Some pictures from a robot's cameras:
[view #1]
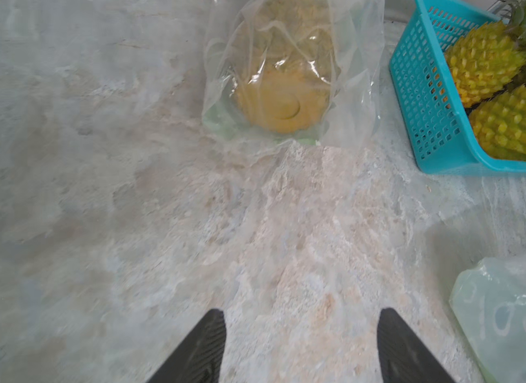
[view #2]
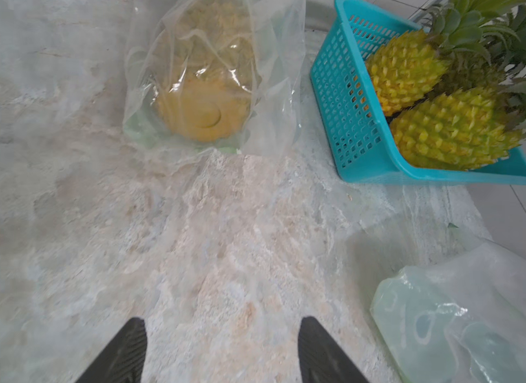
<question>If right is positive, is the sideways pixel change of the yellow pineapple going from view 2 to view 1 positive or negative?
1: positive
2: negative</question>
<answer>1</answer>
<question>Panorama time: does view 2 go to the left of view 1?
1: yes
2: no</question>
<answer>2</answer>
